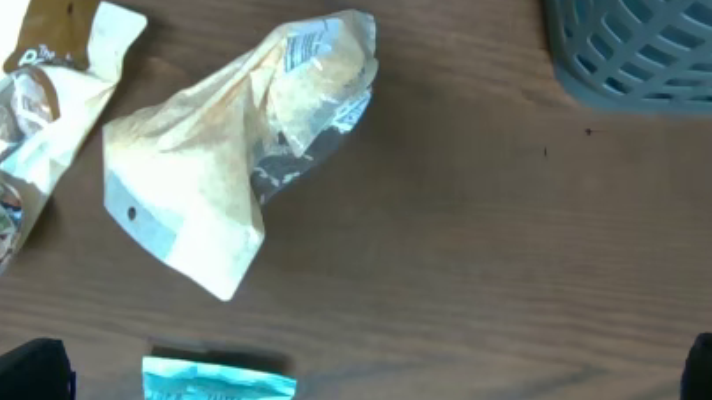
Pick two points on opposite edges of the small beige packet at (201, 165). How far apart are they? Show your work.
Physical size ~ 17.1 cm
Edge pixels: (143, 247), (305, 21)
Apparent size = sqrt((305 - 143)**2 + (247 - 21)**2) = 278 px
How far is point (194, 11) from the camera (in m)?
0.411
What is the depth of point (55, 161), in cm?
35.1
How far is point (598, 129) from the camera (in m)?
0.409
